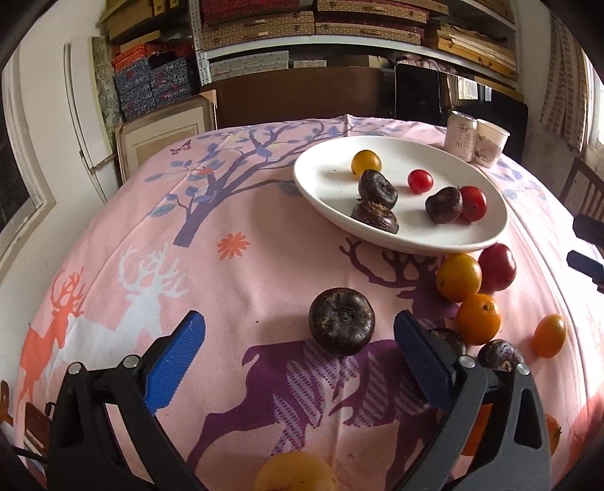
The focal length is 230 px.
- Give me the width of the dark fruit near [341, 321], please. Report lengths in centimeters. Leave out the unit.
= 3.8
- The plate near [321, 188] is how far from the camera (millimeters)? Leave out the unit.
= 254
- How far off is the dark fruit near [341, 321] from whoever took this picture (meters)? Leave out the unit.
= 0.121
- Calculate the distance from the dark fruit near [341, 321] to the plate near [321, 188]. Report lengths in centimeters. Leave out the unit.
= 17.1
